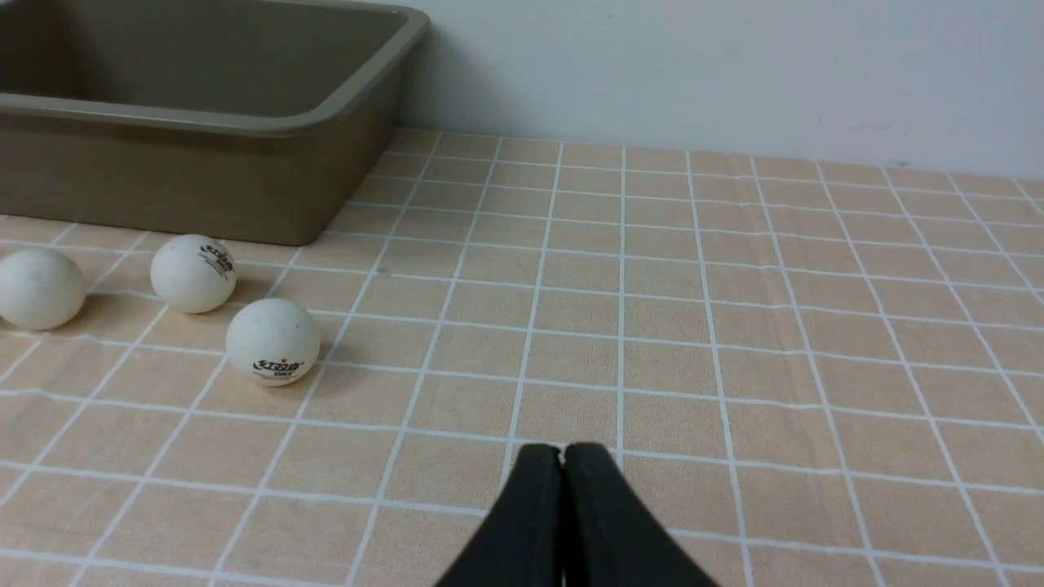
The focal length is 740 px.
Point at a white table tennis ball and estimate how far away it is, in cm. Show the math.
Location: (193, 266)
Edge pixels: (193, 235), (193, 313)
Size in the image = 313 - 235 = 78 px
Real size ≈ 4.0 cm
Distance from the camera = focal length * real size / size in the image = 740 * 4.0 / 78 = 37.9 cm
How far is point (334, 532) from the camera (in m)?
0.28
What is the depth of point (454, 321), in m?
0.39
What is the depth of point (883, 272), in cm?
44.7
